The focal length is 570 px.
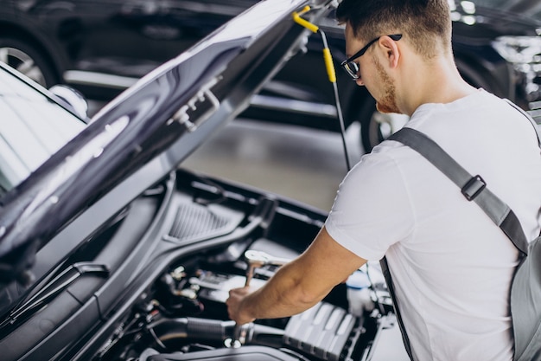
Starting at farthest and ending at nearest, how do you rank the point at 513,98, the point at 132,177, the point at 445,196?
the point at 513,98
the point at 132,177
the point at 445,196

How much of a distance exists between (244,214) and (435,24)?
945 millimetres

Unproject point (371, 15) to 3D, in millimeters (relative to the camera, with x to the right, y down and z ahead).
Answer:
(200, -328, 1136)

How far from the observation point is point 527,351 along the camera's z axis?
1.10 meters

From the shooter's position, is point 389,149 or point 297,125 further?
point 297,125

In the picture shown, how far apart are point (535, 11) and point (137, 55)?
268 cm

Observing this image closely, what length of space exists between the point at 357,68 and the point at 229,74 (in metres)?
0.31

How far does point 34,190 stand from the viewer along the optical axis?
828 mm

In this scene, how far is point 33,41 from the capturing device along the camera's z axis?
4.11 m

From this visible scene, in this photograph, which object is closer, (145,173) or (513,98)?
(145,173)

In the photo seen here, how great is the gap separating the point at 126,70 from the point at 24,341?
3.20m

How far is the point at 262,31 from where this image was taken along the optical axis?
1.04 metres

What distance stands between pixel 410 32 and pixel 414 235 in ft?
1.30

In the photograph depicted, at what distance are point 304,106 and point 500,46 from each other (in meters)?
1.23

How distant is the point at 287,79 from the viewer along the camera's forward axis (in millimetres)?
3752

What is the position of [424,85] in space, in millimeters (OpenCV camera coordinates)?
(305, -188, 1129)

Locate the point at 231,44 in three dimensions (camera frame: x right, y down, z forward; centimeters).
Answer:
(-7, -23, 98)

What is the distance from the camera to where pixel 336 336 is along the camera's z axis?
1332 mm

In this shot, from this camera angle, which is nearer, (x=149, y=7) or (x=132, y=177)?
(x=132, y=177)

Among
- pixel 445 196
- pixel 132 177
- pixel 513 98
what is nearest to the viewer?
pixel 445 196

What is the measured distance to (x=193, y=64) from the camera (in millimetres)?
962

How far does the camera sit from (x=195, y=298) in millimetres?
1466

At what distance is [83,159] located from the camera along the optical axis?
0.86 m
